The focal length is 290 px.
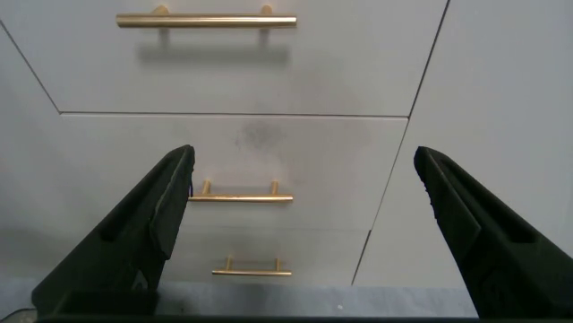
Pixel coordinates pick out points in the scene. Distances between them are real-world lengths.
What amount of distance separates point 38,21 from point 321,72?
273 mm

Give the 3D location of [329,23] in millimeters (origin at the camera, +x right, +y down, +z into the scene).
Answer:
(41, -129, 274)

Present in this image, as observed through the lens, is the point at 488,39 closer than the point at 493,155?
Yes

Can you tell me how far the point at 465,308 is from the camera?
2.340ft

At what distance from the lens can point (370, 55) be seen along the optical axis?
0.972 ft

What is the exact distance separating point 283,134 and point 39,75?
0.272m

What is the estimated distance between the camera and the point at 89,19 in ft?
0.876

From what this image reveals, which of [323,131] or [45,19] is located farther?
[323,131]

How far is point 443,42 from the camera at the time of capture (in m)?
0.288

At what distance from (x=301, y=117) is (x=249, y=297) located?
1.830 feet

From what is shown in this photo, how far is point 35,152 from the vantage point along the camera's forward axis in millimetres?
393

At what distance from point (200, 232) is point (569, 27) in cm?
56.7

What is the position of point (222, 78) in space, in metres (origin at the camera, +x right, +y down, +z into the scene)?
(-0.067, -0.088, 0.312)

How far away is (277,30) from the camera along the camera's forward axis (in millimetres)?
277

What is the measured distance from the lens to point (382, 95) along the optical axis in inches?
13.03

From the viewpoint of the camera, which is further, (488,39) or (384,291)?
(384,291)

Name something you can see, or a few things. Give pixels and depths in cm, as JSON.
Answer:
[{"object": "drawers", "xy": [232, 147], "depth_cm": 38.5}]

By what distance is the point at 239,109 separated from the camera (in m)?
0.340
